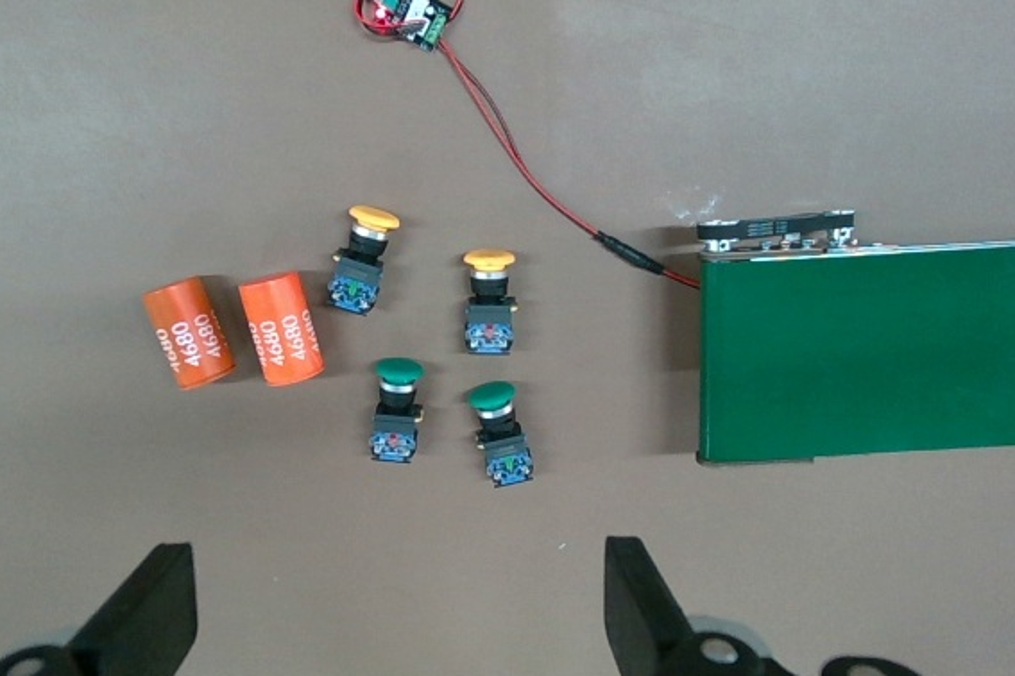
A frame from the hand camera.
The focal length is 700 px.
Which piece, left or right, would the orange cylinder at pixel <181, 313> land in if the picture were sliced top to bottom at a point between the green-capped button at pixel <396, 371> and the orange cylinder at pixel <181, 313>?
1) left
2) right
1) left

From this camera angle, which side of the orange cylinder at pixel <181, 313> should you search to find the green-capped button at pixel <396, 371>: right or left?
1) right
2) left
1) right

